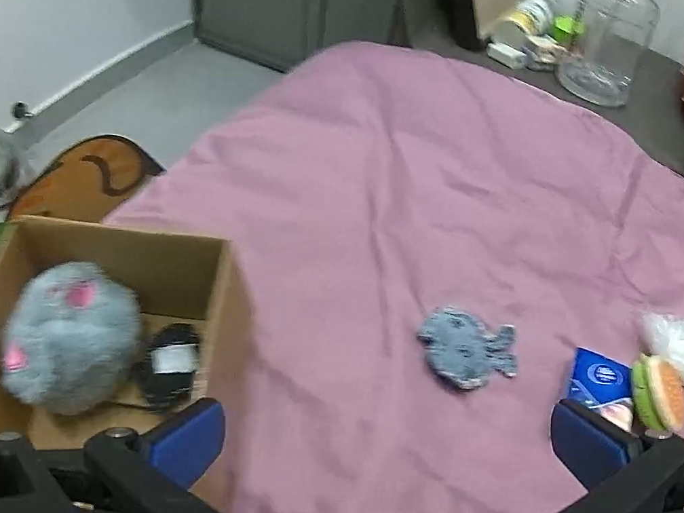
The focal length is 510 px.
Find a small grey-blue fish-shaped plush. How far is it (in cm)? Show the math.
Pixel: (467, 349)
Edges: (416, 337), (517, 368)
Span in the image = sqrt((517 - 416)^2 + (368 - 337)^2) = 106 px
True span ≈ 7.5 cm
Distance = focal length * true span / span in the image = 510 * 7.5 / 106 = 36.1 cm
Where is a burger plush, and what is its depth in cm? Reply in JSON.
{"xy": [658, 391], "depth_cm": 29.7}
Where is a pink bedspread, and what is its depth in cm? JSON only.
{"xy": [463, 210], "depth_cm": 42.7}
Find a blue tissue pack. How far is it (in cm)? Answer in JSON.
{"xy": [597, 381], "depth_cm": 32.0}
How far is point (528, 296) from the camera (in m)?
0.38
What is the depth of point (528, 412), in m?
0.33
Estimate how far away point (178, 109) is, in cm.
120.0
